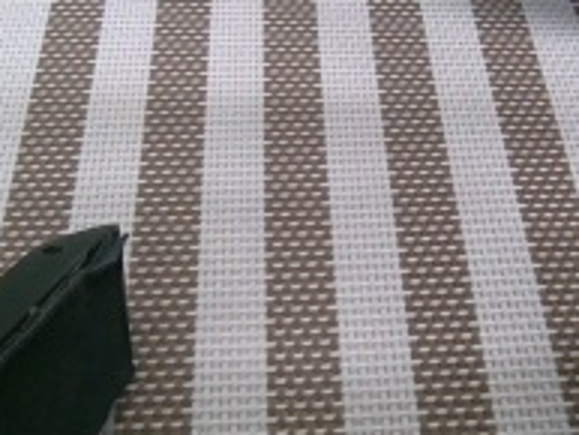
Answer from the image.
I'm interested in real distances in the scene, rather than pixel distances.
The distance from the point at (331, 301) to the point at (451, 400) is twenty-five millimetres.
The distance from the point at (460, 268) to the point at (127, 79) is seventy-five millimetres.
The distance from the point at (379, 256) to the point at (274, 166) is twenty-six millimetres.
